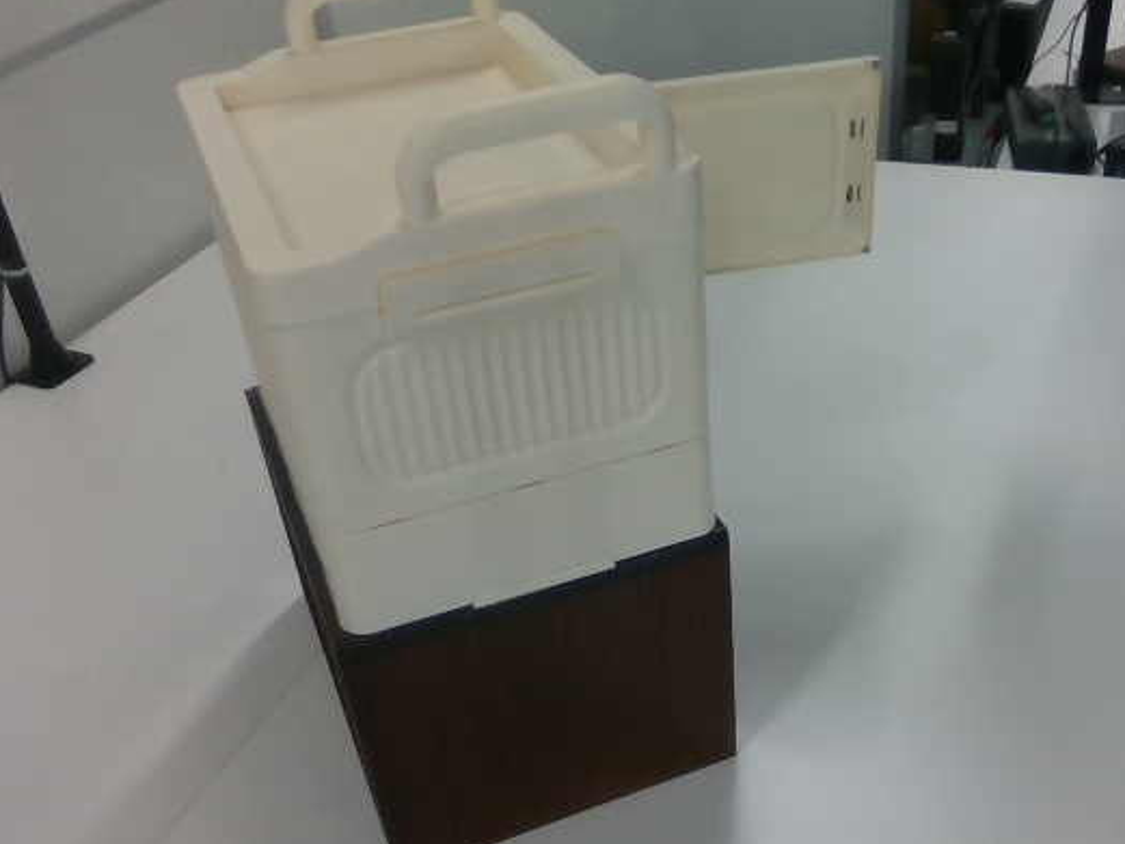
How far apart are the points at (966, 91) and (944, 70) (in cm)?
3.5
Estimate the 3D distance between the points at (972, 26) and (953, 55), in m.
0.035
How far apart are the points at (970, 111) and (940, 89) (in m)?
0.104
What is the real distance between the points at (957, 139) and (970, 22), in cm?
8.6
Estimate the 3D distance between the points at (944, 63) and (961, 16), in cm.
3.9
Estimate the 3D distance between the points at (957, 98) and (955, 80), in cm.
1.3
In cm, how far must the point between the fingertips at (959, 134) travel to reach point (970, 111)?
4.3
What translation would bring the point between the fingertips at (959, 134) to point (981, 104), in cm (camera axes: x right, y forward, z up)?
2.3, 2.2, 3.1
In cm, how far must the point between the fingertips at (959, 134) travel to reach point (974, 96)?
4.6
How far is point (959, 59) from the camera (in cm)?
96.6
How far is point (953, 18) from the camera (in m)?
0.982
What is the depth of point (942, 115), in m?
0.995
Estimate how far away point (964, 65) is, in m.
0.969
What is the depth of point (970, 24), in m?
0.980
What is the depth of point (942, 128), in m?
1.016
